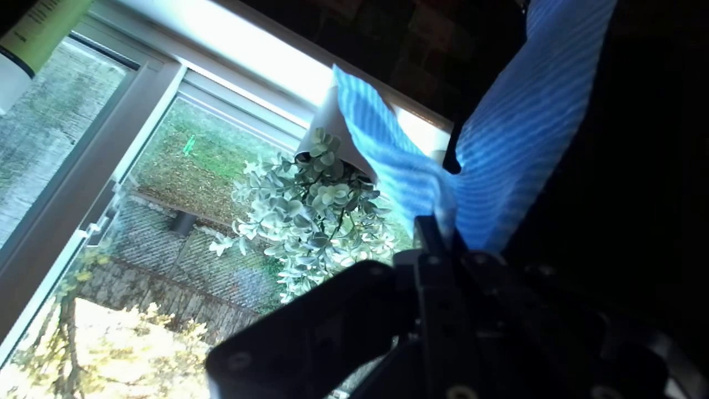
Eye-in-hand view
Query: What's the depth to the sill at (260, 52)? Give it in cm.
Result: 45.4cm
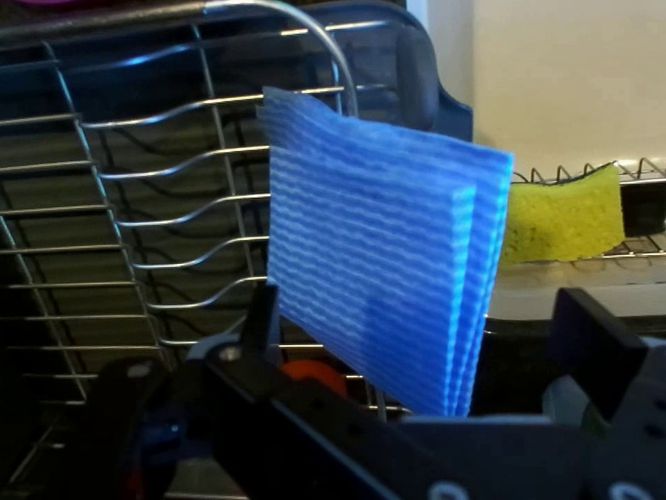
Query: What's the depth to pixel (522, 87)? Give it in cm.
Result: 52.1cm
